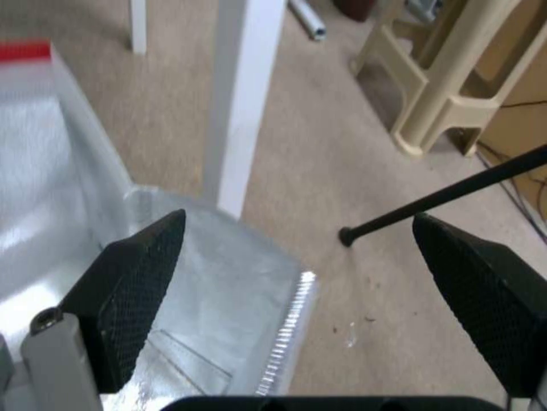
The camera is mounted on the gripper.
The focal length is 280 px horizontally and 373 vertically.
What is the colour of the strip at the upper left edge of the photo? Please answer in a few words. Red
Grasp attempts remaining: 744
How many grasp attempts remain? There are 744 grasp attempts remaining.
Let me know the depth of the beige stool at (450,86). ~66.3 centimeters
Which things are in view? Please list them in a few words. Gripper fingers, silvery bag, plastic stool, white legs, black rod, metal tube
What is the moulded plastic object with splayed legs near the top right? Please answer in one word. Stool
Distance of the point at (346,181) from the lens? ~58.4 centimeters
